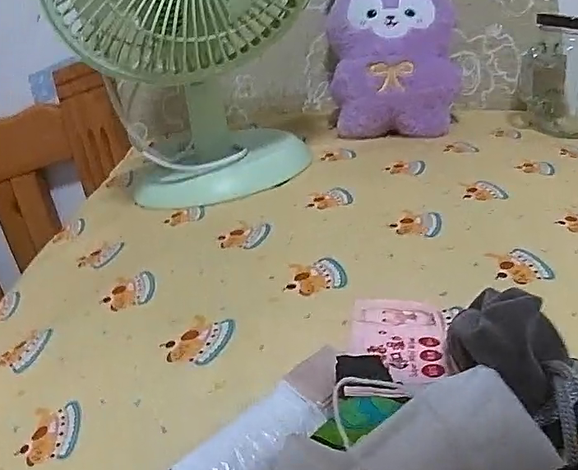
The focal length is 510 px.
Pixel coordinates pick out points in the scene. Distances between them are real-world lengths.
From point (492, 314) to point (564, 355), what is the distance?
29mm

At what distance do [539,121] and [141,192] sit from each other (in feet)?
1.412

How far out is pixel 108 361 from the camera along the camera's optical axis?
25.1 cm

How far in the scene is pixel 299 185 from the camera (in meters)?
0.433

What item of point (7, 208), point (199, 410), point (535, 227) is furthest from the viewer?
point (7, 208)

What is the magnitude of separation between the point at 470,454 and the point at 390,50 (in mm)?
466

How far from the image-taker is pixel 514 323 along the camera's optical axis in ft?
0.475

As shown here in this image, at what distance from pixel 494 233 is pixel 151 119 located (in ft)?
1.598

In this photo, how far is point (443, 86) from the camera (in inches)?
19.93

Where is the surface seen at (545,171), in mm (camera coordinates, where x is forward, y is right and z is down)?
(407, 221, -66)

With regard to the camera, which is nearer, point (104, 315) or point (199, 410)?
point (199, 410)

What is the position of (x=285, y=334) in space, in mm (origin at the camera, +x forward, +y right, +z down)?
(246, -2, 49)

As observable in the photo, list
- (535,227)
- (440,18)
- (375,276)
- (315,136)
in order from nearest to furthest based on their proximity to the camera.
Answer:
(375,276)
(535,227)
(440,18)
(315,136)

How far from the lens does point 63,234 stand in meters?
0.435

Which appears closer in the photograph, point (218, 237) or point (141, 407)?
point (141, 407)

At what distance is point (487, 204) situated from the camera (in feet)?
1.160

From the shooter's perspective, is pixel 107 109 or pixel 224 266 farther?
pixel 107 109

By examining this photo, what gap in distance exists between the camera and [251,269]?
312 millimetres

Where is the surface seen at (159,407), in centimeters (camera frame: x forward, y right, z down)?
(21.3, -6.0, 7.4)

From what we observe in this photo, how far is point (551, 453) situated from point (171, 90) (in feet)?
2.011

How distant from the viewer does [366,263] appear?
29.6cm

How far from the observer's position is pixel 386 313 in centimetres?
23.1

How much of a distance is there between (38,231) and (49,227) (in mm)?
21
